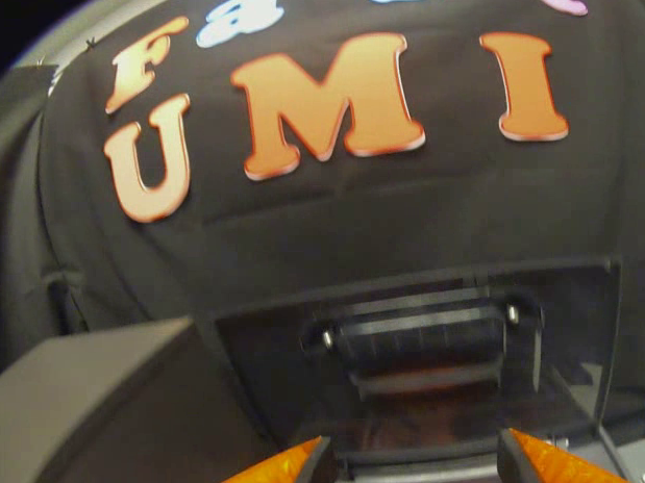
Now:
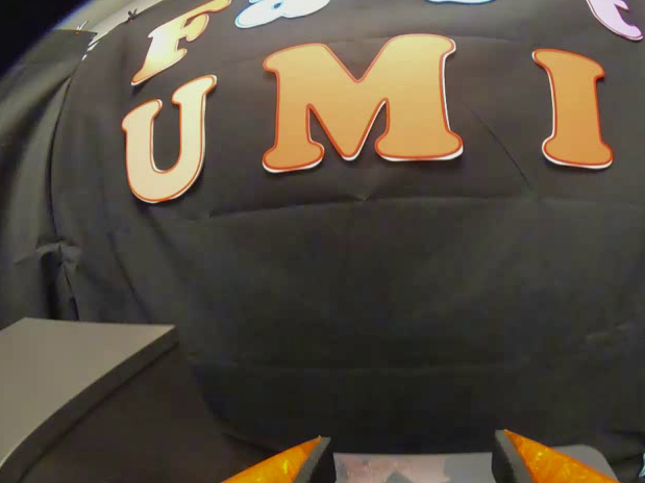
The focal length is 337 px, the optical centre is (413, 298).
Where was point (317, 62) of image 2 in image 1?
[281, 72]
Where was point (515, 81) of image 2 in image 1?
[466, 67]
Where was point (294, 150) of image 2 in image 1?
[272, 156]
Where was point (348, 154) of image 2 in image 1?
[322, 154]
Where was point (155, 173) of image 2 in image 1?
[145, 192]
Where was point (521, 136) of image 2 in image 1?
[478, 118]
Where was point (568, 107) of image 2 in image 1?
[519, 85]
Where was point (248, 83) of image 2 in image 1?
[219, 99]
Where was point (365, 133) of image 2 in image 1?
[334, 133]
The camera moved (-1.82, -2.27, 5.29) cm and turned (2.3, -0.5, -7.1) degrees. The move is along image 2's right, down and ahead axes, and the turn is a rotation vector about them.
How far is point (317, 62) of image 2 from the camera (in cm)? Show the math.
In image 1: (281, 72)
Lens distortion: too large to triangulate
Estimated depth ~ 47.5 cm
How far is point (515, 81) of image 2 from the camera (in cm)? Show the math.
In image 1: (466, 67)
Lens distortion: too large to triangulate
Estimated depth ~ 48.8 cm
